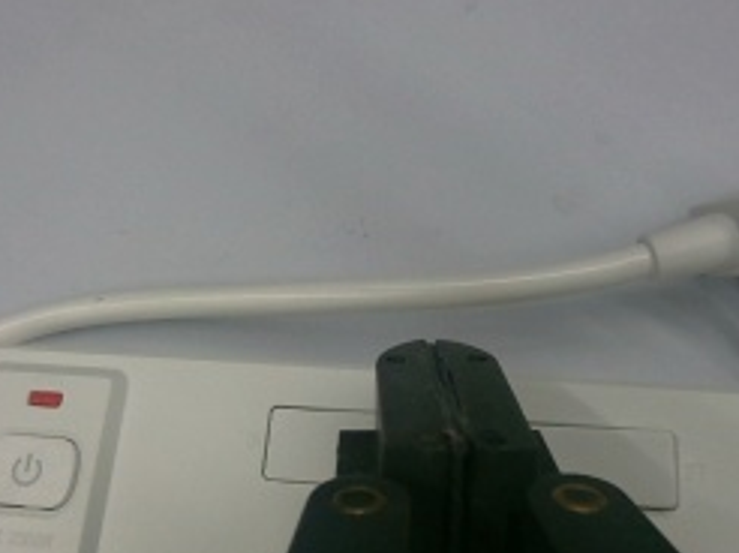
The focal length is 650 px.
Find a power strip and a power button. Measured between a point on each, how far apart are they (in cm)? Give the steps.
Power strip: at (139, 464), depth ≈ 12.2 cm
Power button: at (28, 470), depth ≈ 12.2 cm
Offset across the image ≈ 2.1 cm
Depth offset = 12.2 - 12.2 = 0.0 cm
Distance = √(offset across the image² + depth offset²) = √(2.1² + 0.0²) = 2.1 cm
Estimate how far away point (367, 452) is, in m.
0.093
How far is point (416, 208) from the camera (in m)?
0.162
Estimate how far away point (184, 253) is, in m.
0.163
